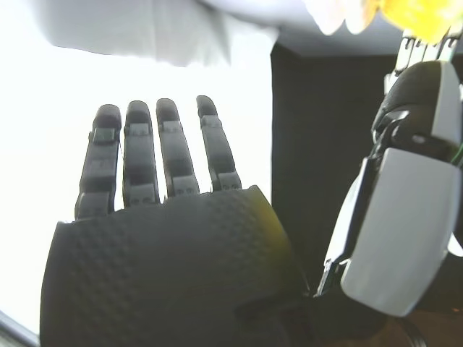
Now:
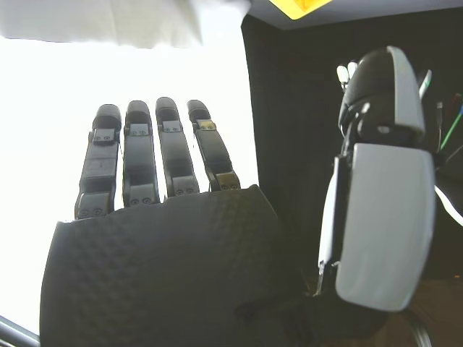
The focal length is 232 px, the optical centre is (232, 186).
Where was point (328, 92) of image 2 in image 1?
[344, 120]
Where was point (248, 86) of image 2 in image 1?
[270, 108]
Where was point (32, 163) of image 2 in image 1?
[65, 169]
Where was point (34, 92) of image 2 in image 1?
[74, 101]
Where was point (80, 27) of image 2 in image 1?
[124, 42]
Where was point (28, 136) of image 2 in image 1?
[64, 143]
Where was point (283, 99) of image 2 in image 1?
[299, 122]
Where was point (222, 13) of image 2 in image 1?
[253, 38]
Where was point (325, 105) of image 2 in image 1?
[340, 132]
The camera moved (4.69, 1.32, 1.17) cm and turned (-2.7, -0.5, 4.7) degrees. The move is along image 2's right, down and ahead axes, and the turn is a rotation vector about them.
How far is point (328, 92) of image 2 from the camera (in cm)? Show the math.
In image 1: (344, 120)
Lens distortion: small
With the camera's turn undone = (344, 120) rotated by (2.7, 0.5, -4.7) degrees = (342, 98)
Shift in x = 342 − 328 = 14 px
Pixels from centre = 342 − 232 = 110 px
Depth = (focal length × move right − pixels from centre × move ahead) ÷ shift = (232 × 4.69 − 110 × 1.17) ÷ 14 = (1088.08 − 128.7) ÷ 14 = 959.38 ÷ 14 = 68.5 cm
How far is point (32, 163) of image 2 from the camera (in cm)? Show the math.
In image 1: (65, 169)
Lens distortion: too large to triangulate
Estimated depth ≈ 33.6 cm
